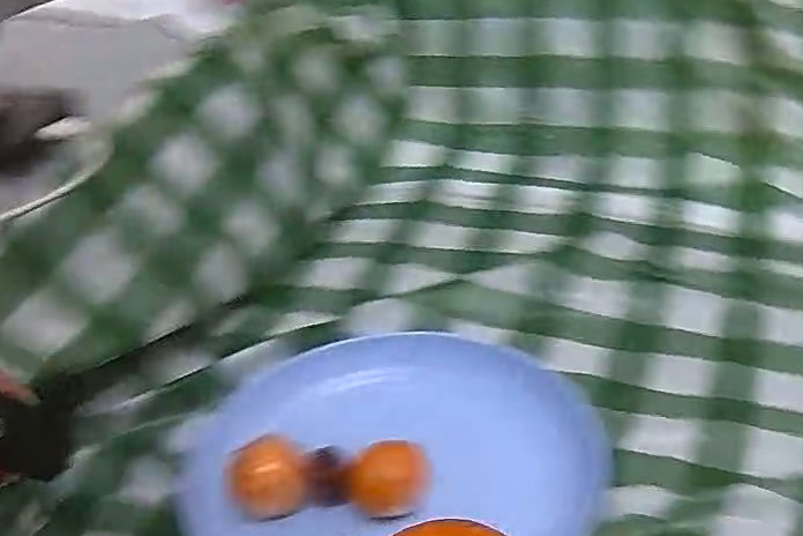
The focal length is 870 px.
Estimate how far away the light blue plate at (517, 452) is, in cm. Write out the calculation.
Real span ≈ 20.6 cm
Edge pixels: (181, 486), (601, 428)
Span in pixels = √((601 − 181)² + (486 − 428)²) = 424 px
Distance = focal length × real span ÷ span in pixels = 870 × 20.6 ÷ 424 = 42.3 cm
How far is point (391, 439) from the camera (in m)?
0.410
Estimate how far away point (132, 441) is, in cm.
45.8
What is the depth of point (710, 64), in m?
0.639
